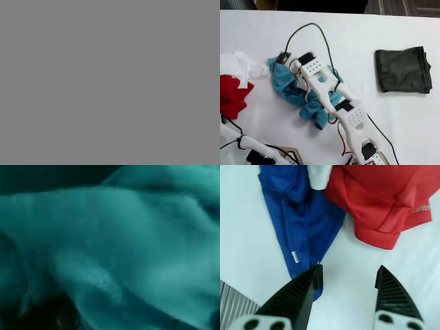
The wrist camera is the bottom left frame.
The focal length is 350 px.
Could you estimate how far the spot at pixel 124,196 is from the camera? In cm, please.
Roughly 11.0 cm.

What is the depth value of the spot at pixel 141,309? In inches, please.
Roughly 4.8 in.

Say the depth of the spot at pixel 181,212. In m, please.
Roughly 0.111 m.

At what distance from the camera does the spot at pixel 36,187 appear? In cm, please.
Roughly 12.3 cm.

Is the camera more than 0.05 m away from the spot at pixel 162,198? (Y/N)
Y.

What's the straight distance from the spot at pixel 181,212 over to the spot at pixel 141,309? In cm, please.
Roughly 3.6 cm.

